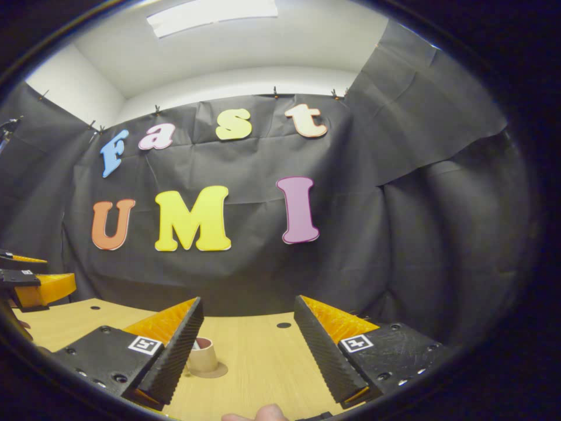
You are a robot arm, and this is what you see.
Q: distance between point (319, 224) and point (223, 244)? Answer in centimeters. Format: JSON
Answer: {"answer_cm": 40.6}
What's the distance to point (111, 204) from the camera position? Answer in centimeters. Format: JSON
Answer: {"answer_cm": 73.6}
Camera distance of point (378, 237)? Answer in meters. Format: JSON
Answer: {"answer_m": 0.768}
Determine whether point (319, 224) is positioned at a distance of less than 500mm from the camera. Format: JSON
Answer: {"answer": false}
